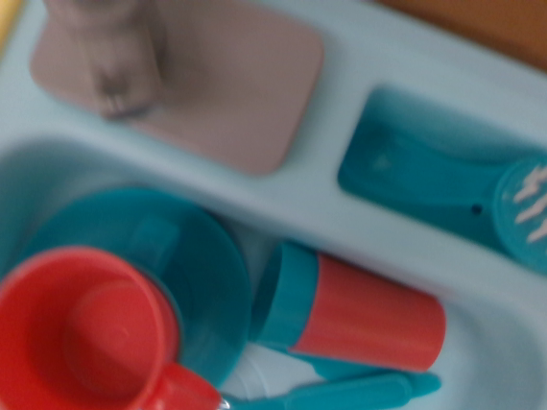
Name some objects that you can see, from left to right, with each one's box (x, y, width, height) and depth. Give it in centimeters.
teal bowl: [19, 188, 232, 199]; 23.6 cm
gray toy faucet: [44, 0, 122, 118]; 14.1 cm
red cup: [251, 242, 195, 130]; 21.6 cm

